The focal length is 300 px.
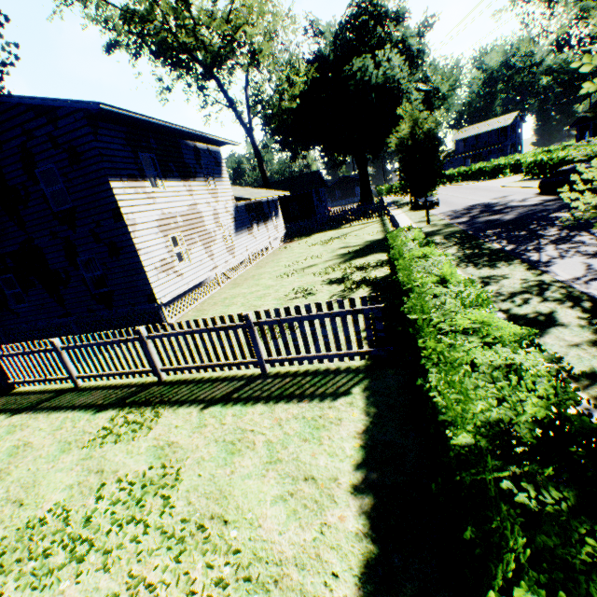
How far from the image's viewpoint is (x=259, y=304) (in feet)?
41.9

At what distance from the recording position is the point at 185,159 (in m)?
15.6

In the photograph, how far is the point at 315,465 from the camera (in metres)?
4.54

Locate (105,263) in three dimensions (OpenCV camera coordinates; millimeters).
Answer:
(-7935, -1441, 12297)

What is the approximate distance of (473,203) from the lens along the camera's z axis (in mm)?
25781

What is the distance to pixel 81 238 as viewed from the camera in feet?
39.7

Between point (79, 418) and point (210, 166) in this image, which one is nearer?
point (79, 418)

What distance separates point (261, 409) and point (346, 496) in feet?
8.47

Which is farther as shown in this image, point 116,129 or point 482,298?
point 116,129

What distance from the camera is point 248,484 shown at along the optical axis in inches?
177

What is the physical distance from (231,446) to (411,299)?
4231 millimetres

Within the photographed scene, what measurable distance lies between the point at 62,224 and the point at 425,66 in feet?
165

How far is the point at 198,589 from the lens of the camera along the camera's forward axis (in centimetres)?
336

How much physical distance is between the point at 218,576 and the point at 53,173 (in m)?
17.5

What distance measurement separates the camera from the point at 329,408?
5668 millimetres

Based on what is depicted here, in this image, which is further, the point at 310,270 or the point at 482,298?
the point at 310,270

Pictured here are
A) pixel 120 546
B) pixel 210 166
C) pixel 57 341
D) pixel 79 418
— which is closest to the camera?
pixel 120 546

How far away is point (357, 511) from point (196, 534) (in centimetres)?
215

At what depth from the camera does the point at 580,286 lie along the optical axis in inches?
310

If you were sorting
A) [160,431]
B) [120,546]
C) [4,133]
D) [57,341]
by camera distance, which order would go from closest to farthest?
[120,546] < [160,431] < [57,341] < [4,133]

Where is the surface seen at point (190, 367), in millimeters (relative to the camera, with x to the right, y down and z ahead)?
(-2865, 1848, 7938)

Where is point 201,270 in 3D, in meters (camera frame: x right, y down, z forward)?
(-5.09, -1.44, 15.59)

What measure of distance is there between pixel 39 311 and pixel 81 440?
11004mm
